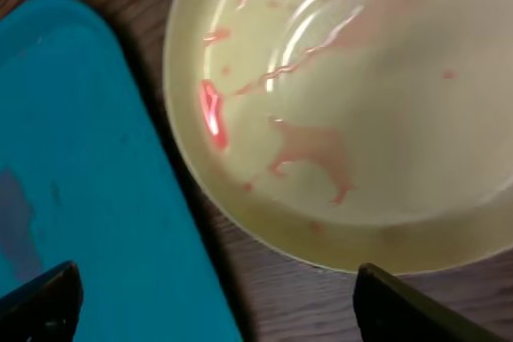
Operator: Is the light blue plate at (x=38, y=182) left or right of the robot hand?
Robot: Left.
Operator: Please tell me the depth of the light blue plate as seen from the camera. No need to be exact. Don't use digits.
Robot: Two hundred forty-eight millimetres.
